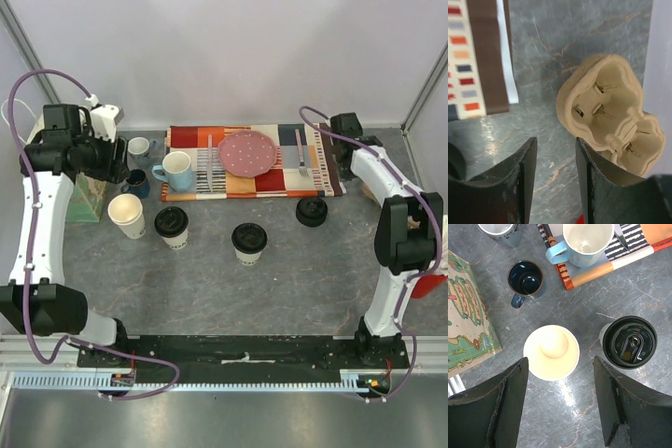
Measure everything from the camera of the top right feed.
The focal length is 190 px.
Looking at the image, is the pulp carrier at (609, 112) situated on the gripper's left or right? right
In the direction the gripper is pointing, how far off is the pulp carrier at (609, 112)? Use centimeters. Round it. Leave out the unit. 9
